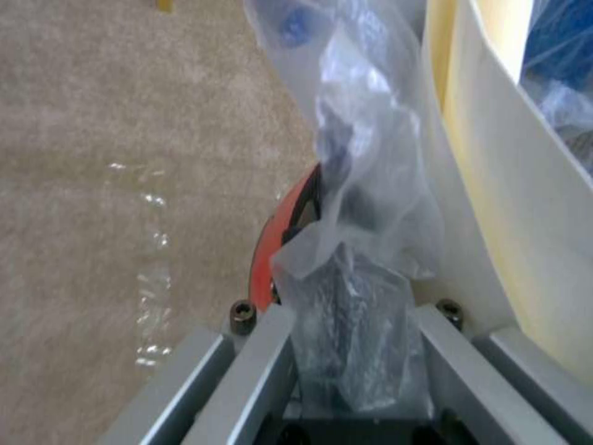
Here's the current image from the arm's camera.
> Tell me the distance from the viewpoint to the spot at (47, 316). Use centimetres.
That's 38 cm.
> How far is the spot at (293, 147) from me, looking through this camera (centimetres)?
Approximately 63 cm.
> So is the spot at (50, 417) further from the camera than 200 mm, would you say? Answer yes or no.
Yes
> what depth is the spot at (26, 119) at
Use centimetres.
The camera is 44 cm from the spot at (26, 119).
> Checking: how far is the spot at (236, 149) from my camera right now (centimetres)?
57 cm from the camera.
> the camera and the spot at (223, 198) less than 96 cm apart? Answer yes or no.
Yes
